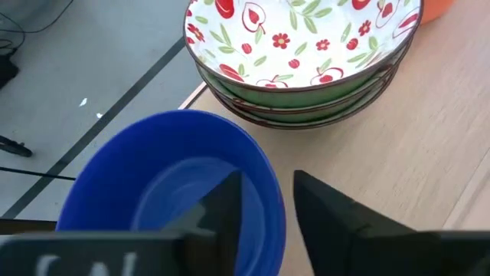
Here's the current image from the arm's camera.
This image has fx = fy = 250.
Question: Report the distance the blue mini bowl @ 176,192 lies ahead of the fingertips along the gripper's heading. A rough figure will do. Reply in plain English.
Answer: Estimated 6 cm.

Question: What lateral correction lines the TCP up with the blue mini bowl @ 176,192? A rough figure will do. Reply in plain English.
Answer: About 6 cm to the left, I think.

